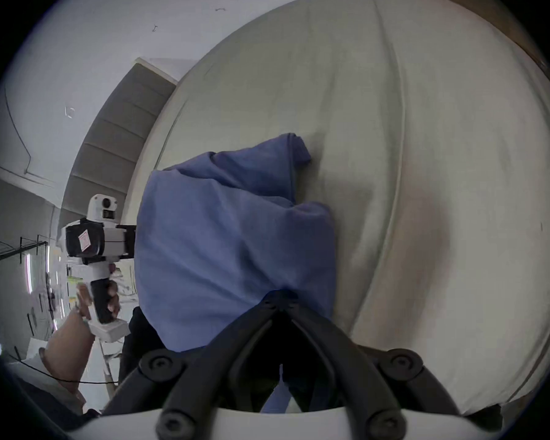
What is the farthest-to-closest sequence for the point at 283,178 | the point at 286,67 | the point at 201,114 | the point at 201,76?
the point at 201,76 → the point at 201,114 → the point at 286,67 → the point at 283,178

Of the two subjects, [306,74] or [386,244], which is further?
[306,74]

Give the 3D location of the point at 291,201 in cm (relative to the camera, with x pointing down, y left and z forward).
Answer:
(-1.3, -1.1, 11.7)

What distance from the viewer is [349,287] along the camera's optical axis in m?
0.088

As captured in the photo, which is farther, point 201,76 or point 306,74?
point 201,76

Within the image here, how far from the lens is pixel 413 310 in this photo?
0.213ft

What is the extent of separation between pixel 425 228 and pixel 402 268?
2.5cm

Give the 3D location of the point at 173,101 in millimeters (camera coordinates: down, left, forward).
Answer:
(-489, 423, 536)

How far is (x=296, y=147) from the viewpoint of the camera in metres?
0.115

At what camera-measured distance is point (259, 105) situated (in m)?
0.171

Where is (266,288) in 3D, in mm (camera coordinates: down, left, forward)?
(43, 6, 105)

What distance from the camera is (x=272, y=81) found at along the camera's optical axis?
6.83 inches

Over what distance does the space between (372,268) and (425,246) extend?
0.032 meters

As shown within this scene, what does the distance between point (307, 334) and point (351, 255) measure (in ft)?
0.164

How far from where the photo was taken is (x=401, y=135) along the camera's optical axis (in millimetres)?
85

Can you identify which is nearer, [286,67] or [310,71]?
[310,71]

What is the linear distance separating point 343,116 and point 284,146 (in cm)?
5.4

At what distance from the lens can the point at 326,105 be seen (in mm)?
122

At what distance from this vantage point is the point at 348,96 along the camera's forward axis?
112 millimetres

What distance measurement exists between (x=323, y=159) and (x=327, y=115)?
4.2 cm

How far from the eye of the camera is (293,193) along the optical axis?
11.7 centimetres

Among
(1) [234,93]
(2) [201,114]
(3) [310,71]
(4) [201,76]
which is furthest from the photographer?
(4) [201,76]

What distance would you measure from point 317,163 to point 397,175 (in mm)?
55
